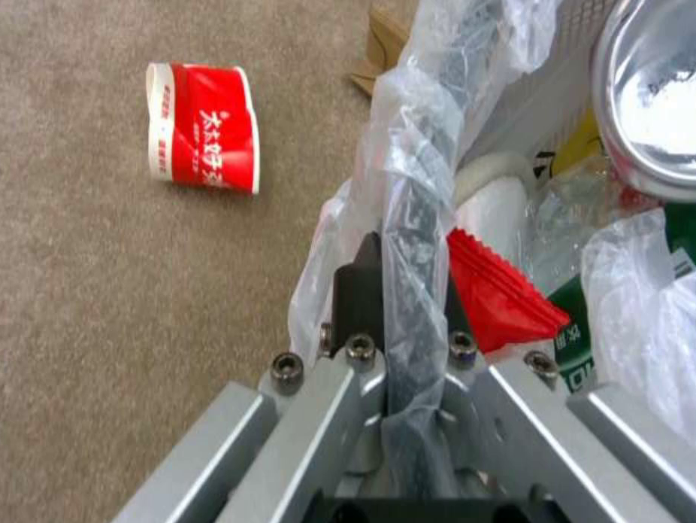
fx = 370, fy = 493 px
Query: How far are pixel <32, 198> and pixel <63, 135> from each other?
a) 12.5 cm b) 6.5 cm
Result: b
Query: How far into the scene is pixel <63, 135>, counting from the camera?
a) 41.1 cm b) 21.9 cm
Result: a
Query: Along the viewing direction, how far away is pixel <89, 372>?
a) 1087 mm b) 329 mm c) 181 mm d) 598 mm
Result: b
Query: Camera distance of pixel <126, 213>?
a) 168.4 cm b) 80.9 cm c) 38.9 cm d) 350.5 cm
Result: c
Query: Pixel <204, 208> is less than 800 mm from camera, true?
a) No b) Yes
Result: b
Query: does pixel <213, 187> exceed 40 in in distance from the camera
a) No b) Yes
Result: a
